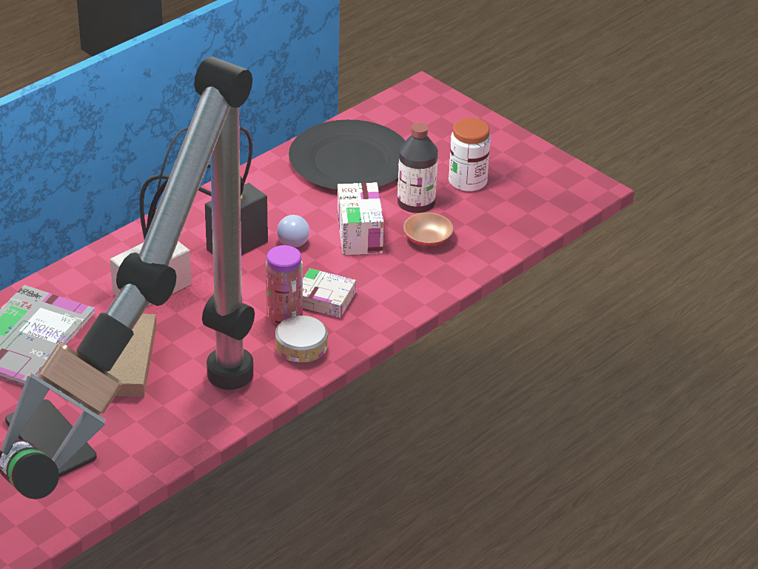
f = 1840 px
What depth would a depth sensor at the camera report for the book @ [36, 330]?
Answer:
approximately 3.0 m
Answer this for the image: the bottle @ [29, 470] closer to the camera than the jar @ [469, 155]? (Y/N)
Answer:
Y
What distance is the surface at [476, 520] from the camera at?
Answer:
approximately 4.0 m
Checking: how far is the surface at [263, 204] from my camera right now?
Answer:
approximately 3.2 m
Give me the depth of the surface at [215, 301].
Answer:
approximately 2.8 m
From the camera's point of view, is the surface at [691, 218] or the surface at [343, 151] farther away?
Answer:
the surface at [691, 218]
